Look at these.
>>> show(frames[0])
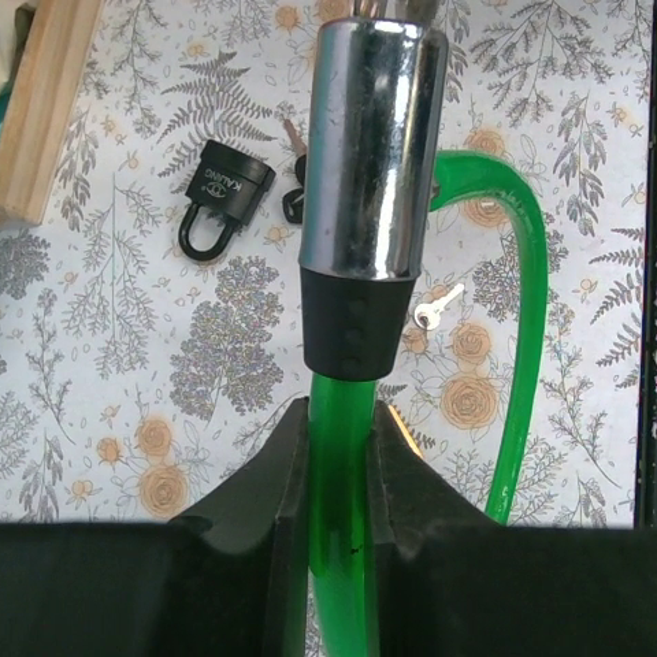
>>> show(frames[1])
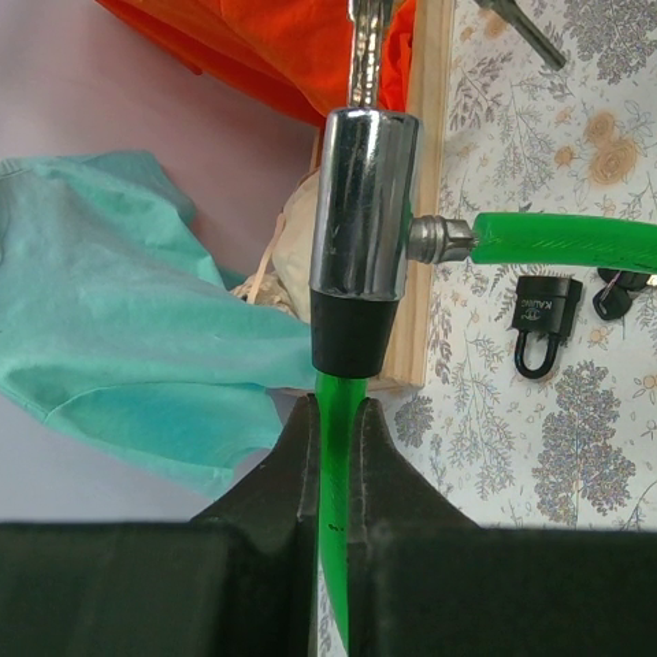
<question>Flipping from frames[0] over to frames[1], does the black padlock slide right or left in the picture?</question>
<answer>right</answer>
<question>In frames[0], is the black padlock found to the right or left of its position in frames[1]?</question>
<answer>left</answer>
